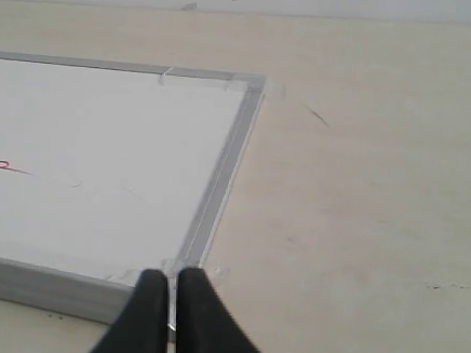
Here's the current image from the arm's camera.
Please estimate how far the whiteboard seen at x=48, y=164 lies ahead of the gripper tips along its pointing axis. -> 0.311 meters
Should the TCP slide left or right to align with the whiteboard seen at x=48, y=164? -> Left
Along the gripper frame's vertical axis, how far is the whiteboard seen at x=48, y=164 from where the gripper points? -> Down: 0.081 meters
